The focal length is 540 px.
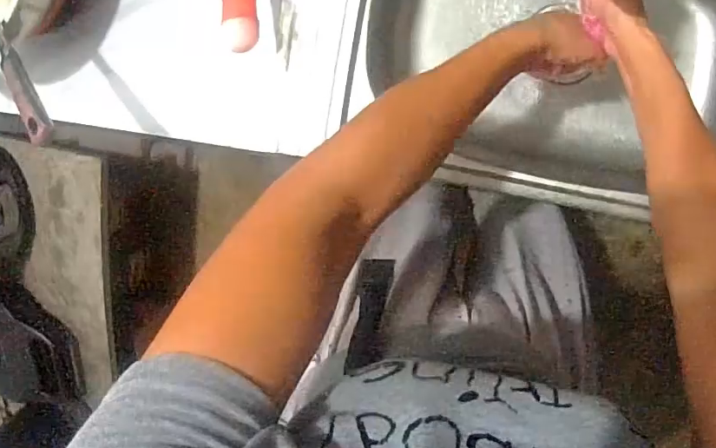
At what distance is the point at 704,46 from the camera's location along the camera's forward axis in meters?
0.578

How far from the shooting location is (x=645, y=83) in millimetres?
385

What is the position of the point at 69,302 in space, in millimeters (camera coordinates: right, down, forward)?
(-639, 175, 1048)

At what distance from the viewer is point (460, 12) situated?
66.3 cm

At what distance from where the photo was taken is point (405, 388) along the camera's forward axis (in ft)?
0.849

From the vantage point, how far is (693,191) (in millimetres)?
331

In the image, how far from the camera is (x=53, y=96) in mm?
671

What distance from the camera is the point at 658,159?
14.22 inches

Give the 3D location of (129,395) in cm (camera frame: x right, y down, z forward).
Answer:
(-9.8, 7.3, 20.5)

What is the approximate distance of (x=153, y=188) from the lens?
4.590 feet

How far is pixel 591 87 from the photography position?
65.9 cm
